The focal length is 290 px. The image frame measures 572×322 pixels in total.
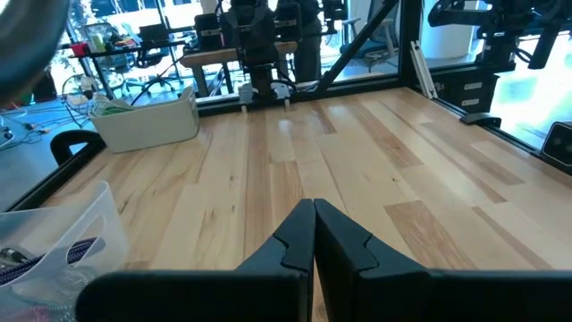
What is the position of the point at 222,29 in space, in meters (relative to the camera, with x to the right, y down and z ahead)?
(-0.120, -0.248, 0.533)

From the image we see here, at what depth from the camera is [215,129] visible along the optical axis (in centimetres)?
64.4

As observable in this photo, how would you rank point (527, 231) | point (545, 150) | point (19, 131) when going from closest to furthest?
point (527, 231) < point (545, 150) < point (19, 131)

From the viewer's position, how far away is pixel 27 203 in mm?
434

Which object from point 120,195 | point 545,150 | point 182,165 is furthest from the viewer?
point 182,165

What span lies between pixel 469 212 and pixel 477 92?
1.873 ft

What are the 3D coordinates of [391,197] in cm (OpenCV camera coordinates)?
(12.9, 4.1, 36.0)

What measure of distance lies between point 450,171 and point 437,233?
0.131 meters

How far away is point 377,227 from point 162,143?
469 mm

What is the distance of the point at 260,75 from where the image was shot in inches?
27.36

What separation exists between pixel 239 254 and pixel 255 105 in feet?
1.574

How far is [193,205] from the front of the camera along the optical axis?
40.0cm

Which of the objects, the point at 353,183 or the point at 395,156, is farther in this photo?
the point at 395,156

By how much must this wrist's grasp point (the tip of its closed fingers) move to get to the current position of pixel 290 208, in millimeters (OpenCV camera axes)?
(-7, 37, 258)

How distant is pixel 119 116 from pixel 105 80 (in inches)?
141.94

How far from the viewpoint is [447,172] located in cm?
39.1

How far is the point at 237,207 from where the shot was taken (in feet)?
1.251

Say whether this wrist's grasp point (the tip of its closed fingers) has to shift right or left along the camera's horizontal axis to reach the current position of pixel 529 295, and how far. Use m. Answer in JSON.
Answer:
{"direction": "right", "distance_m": 0.020}

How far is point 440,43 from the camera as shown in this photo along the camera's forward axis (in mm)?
3677

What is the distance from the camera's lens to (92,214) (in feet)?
0.903

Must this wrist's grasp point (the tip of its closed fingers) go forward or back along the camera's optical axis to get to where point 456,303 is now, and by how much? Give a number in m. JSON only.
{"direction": "back", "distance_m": 0.073}

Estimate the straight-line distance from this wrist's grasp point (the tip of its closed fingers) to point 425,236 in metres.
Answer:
0.236

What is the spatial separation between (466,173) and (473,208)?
7.5 centimetres

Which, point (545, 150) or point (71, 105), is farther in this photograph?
point (71, 105)

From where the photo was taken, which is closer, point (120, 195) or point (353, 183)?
point (353, 183)

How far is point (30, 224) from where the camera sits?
1.122ft

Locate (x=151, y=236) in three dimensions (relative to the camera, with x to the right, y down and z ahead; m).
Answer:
(-0.168, 0.089, 0.354)
